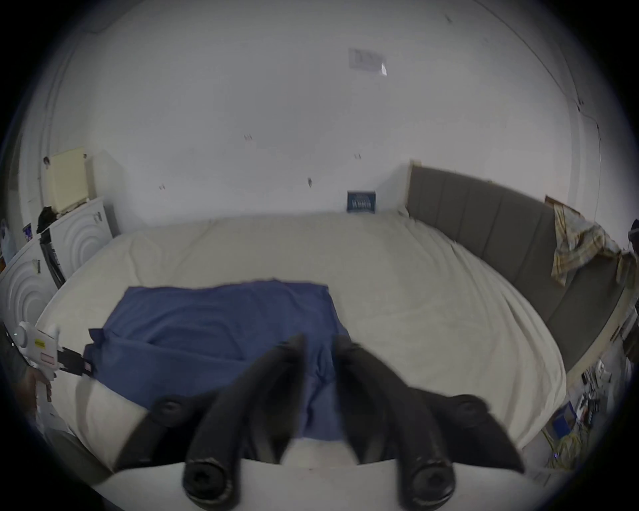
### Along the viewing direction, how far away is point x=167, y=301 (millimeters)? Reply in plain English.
The camera sees point x=167, y=301 at a depth of 385 millimeters.

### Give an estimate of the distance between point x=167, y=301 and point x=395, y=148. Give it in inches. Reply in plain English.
Between point x=167, y=301 and point x=395, y=148, the distance is 50.5 inches.

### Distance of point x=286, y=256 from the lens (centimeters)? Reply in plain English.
Point x=286, y=256 sits 60.5 centimeters from the camera.

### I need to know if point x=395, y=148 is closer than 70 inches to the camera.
yes

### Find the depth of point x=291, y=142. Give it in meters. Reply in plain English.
The range from the camera to point x=291, y=142 is 0.905 meters.

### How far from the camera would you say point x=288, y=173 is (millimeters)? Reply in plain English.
Point x=288, y=173 lies at roughly 985 millimeters from the camera.

